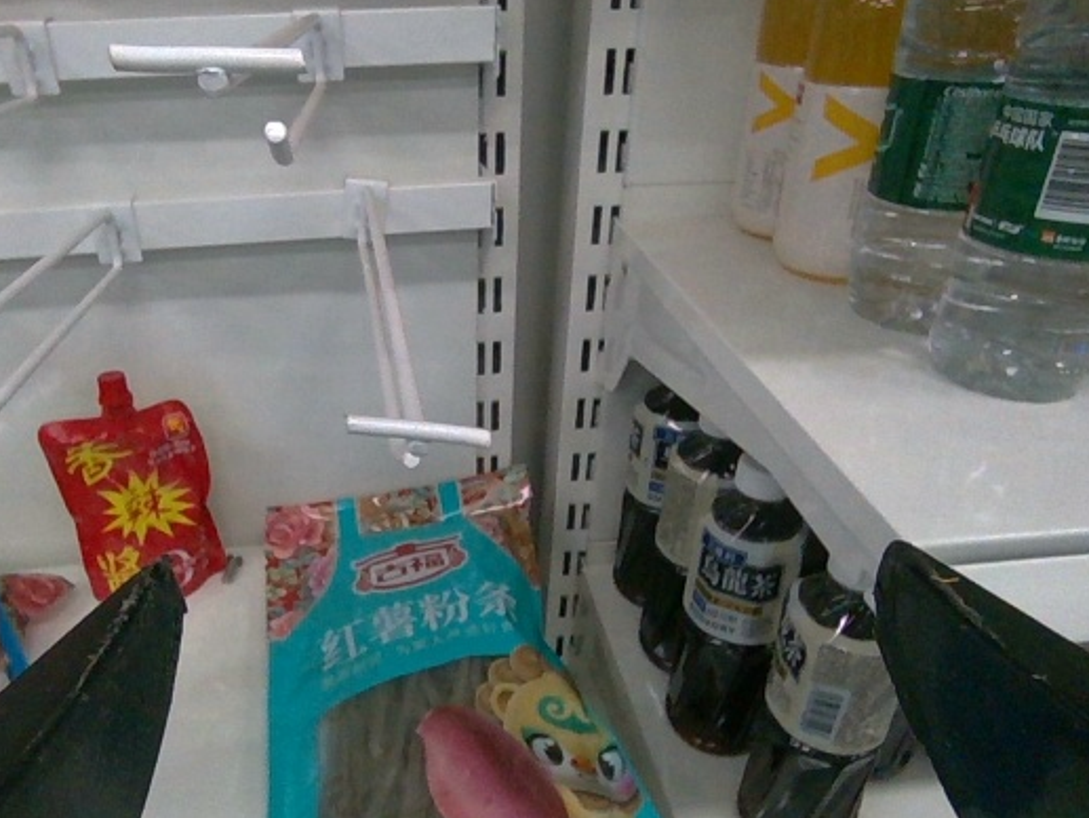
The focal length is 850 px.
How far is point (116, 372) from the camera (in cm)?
51.9
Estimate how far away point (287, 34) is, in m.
0.443
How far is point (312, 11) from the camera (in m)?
0.444
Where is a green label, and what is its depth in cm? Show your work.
Location: (936, 125)
Opposite edges: (921, 207), (947, 83)
Size in pixels = √((947 − 921)² + (207 − 83)²) = 127 px
True size ≈ 5.3 cm
Depth = focal length × true size ÷ size in pixels = 850 × 5.3 ÷ 127 = 35.5 cm
